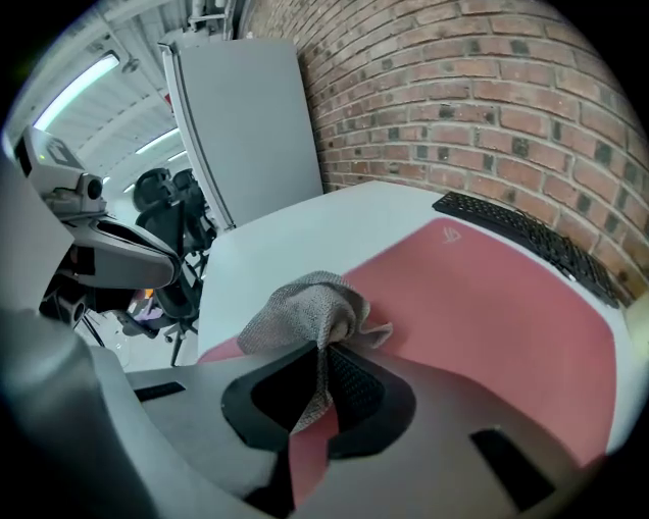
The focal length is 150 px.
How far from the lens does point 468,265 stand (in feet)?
0.498

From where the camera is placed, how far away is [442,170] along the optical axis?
1.088ft

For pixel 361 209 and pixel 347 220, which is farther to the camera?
pixel 361 209

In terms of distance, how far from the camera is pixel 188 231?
1.222 m

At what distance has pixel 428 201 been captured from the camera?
1.063ft

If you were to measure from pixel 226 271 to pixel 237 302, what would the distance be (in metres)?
0.088

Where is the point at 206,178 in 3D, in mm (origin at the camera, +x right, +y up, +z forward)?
(-458, 317, 475)

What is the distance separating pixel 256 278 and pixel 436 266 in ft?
0.781

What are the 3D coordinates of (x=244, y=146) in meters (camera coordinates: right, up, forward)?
(-0.320, 0.456, 0.497)

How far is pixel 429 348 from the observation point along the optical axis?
0.099 m

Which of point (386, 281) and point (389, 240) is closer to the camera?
point (386, 281)

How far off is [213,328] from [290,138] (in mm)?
754

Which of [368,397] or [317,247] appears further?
[317,247]

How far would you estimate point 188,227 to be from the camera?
1.222 metres

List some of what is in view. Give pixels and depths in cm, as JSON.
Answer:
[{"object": "grey cloth", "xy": [304, 305], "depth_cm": 11.7}]

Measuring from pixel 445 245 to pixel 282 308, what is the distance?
230 millimetres

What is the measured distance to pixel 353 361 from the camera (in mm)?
74

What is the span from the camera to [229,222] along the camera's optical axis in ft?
1.965
